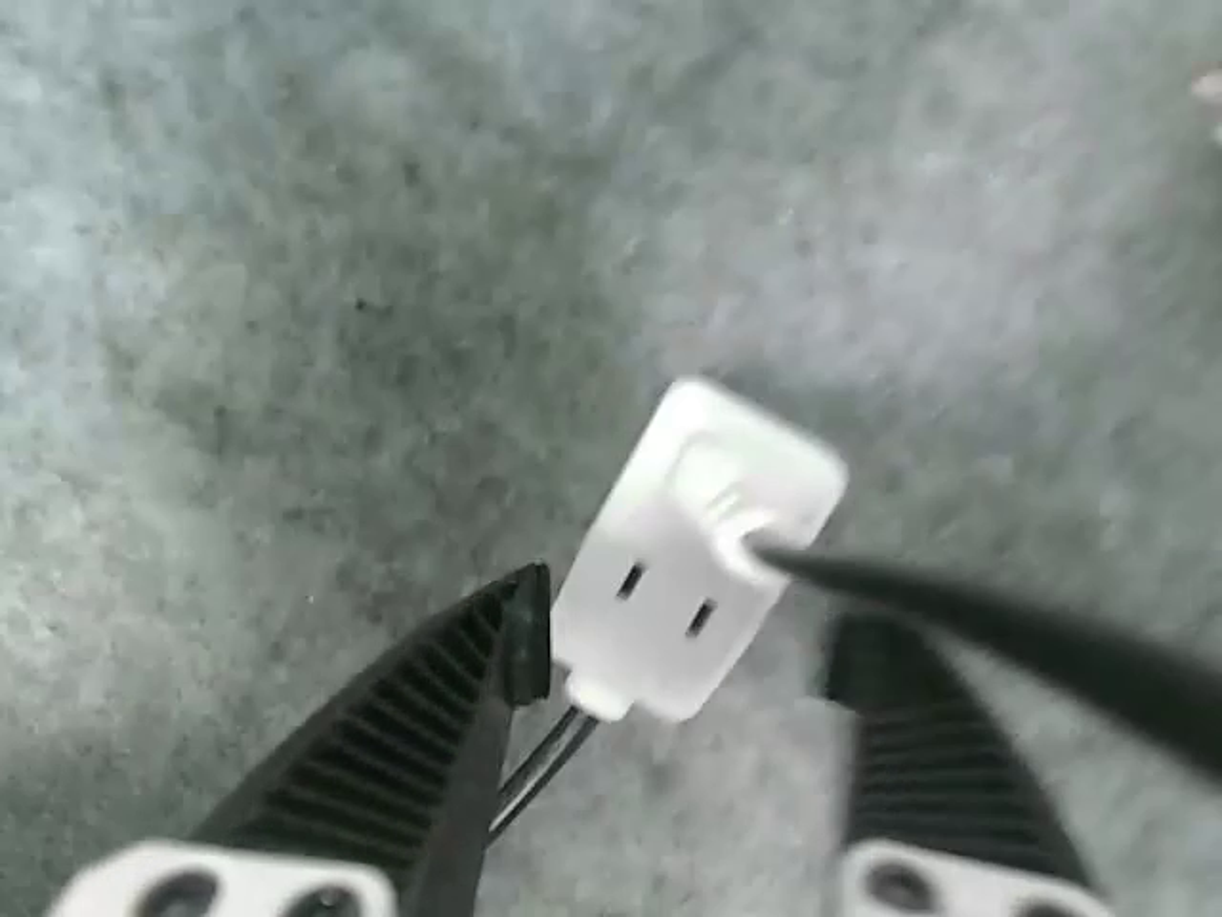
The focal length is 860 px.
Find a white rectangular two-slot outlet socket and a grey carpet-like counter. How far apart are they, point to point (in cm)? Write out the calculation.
White rectangular two-slot outlet socket: pixel (695, 545), depth ≈ 14.4 cm
Grey carpet-like counter: pixel (287, 230), depth ≈ 15.1 cm
Gap in the image plane ≈ 8.8 cm
Depth gap = 15.1 - 14.4 = 0.7 cm
Total distance = √(gap in the image plane² + depth gap²) = √(8.8² + 0.7²) = 8.8 cm
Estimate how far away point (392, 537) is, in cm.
15.4
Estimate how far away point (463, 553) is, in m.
0.153
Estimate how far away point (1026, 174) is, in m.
0.136
